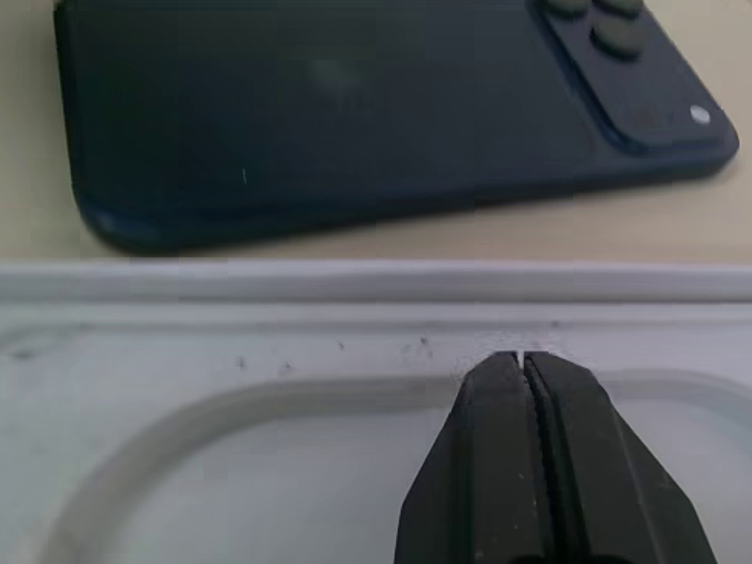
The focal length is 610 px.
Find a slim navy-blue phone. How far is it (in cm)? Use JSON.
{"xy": [367, 107], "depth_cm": 14.6}
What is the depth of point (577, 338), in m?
0.12
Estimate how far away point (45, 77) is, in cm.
13.6
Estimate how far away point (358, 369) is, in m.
0.10
